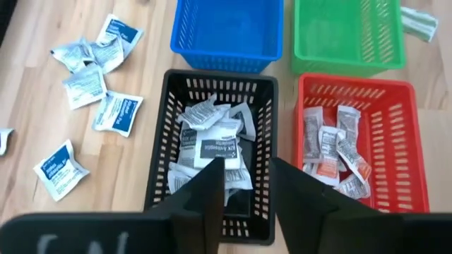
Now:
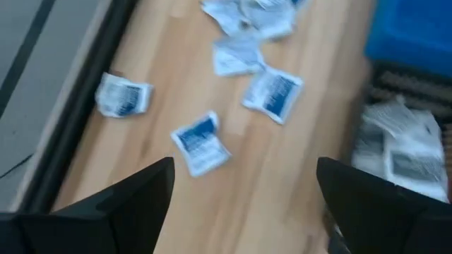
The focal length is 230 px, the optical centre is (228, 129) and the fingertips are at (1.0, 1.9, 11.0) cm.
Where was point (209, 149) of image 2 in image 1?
[68, 172]
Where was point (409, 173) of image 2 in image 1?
[214, 154]
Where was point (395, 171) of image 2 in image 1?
[203, 154]
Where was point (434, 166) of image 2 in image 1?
[233, 143]
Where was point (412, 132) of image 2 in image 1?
[215, 120]
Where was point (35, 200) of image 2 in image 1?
out of view
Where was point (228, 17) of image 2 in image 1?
[75, 60]
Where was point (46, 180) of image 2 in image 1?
out of view
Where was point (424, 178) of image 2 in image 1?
[225, 155]
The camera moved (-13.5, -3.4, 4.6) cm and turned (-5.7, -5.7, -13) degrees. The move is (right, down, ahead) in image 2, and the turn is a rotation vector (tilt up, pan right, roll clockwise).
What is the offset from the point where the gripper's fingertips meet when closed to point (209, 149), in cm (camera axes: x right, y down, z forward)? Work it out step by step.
Same point in image 1: (68, 172)
Lens distortion: small
Corrected for the turn = (68, 172) rotated by (5.7, 5.7, 13) degrees = (98, 115)
Parallax in x = 98 − 209 = -111 px
Pixels from centre = 98 − 228 = -130 px
Depth = (focal length × move right − pixels from centre × move ahead) / parallax = (230 × (-13.5) − (-130) × 4.6) / (-111) = (-3105 − (-598)) / (-111) = -2507 / (-111) = 22.6 cm
Right of the camera = (x − centre x) × depth / focal length = (209 − 228) × 22.6 / 230 = -1.9 cm
Down from the camera = (y − centre y) × depth / focal length = (149 − 129) × 22.6 / 230 = 2.0 cm
Offset = (right, down, depth) − fingertips = (-1.9, 2.0, 22.6) − (1.0, 1.9, 11.0) = (-2.9, 0.1, 11.6) cm
Would closing now pinch that exact spot? no
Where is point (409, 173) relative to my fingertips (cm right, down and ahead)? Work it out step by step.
Same point in image 1: (214, 154)
Lens distortion: small
Corrected for the turn = (214, 154) rotated by (5.7, 5.7, 13) degrees = (234, 130)
Parallax in x = 234 − 409 = -175 px
Pixels from centre = 234 − 228 = 6 px
Depth = (focal length × move right − pixels from centre × move ahead) / parallax = (230 × (-13.5) − 6 × 4.6) / (-175) = (-3105 − 27.6) / (-175) = -3132.6 / (-175) = 17.9 cm
Right of the camera ≈ 14.3 cm
Down from the camera ≈ 3.4 cm
Offset = (right, down, depth) − fingertips = (14.3, 3.4, 17.9) − (1.0, 1.9, 11.0) = (13.3, 1.5, 6.9) cm
Would closing now pinch that exact spot? no
